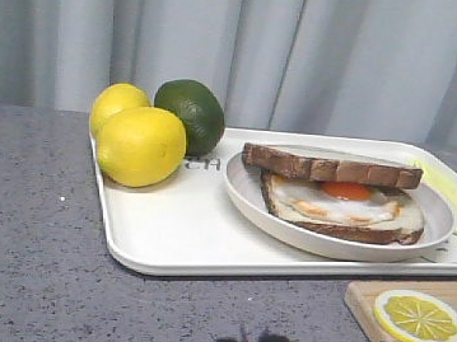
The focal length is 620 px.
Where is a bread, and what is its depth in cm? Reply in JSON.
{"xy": [315, 164], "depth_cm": 47.8}
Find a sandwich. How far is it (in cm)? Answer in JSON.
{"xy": [343, 196], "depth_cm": 51.3}
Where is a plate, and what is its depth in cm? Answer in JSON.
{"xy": [278, 229], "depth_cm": 46.4}
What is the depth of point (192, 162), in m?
0.595
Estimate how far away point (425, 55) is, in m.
0.769
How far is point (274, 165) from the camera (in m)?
0.507
